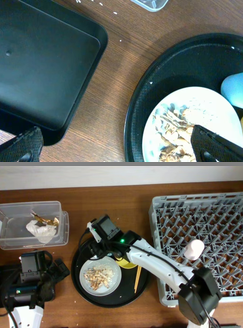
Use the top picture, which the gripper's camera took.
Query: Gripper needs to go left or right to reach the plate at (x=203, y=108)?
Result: Right, no doubt.
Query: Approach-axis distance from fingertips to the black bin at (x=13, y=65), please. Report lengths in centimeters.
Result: About 15.4 centimeters, forward only.
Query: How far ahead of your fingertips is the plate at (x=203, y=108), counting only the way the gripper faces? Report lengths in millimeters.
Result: The plate at (x=203, y=108) is 158 millimeters ahead.
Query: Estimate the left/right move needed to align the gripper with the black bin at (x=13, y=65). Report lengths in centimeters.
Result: Close to 16.4 centimeters left.
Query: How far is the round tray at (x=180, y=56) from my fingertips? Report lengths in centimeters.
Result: That's about 23.2 centimeters.
